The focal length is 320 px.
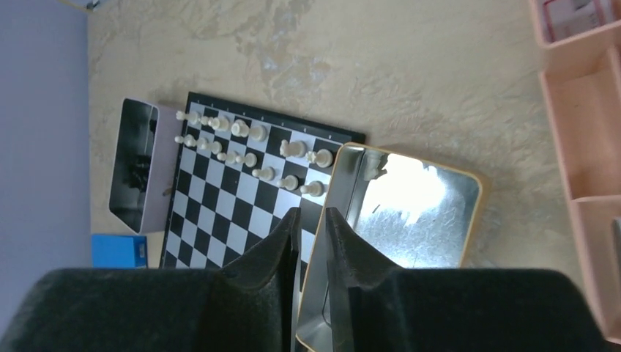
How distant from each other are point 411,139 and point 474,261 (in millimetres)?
113

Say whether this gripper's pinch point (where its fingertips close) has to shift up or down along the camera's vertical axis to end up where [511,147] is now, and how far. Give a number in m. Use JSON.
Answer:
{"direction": "up", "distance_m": 0.041}

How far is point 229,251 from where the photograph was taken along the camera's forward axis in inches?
15.60

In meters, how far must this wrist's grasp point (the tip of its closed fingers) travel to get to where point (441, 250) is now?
0.163

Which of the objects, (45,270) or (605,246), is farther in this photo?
(45,270)

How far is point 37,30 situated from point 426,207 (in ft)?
2.724

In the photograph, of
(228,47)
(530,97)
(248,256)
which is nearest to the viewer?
(248,256)

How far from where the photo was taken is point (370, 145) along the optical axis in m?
0.305

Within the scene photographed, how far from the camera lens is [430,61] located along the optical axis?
0.897ft

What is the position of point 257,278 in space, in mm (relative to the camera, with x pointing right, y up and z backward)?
(-13, -21, -70)

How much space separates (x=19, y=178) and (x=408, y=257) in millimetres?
737

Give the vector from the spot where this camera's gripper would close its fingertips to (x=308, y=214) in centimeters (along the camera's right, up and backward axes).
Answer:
(-0.6, -1.9, -17.7)

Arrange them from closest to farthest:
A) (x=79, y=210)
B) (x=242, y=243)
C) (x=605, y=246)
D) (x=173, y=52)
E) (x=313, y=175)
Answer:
(x=605, y=246), (x=313, y=175), (x=242, y=243), (x=173, y=52), (x=79, y=210)

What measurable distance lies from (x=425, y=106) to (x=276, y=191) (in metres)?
0.175

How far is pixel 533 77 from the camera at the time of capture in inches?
9.10

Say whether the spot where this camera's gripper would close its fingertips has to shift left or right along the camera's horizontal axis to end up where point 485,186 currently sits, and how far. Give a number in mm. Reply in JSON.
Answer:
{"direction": "right", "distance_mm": 130}

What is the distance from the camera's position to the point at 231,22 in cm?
42.0

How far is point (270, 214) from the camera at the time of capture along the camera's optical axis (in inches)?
14.05

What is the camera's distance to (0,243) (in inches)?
23.02

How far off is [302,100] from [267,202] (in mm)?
121

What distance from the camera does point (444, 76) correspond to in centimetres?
26.7

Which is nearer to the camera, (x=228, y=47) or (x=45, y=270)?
(x=228, y=47)

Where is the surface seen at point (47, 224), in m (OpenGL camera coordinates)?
(-0.547, -0.088, -0.638)

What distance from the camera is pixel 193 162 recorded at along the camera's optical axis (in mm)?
437

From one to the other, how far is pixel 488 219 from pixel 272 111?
253 millimetres

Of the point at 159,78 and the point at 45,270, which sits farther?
the point at 45,270

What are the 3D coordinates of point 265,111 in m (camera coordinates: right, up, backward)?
(-0.058, 0.079, -0.361)
